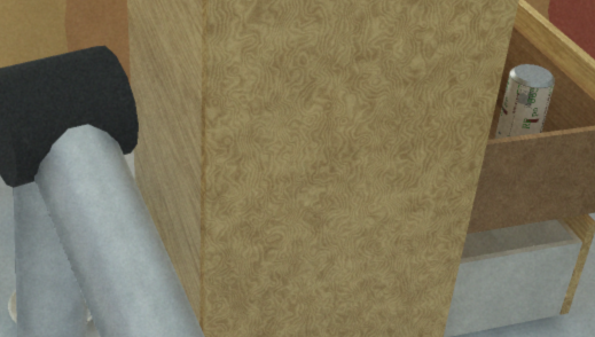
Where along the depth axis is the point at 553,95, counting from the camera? 115.1 centimetres
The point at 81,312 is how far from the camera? 66.0 centimetres
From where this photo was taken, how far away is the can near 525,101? 107.9 centimetres
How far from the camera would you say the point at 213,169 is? 85.1 centimetres
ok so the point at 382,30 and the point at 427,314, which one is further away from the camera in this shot the point at 427,314
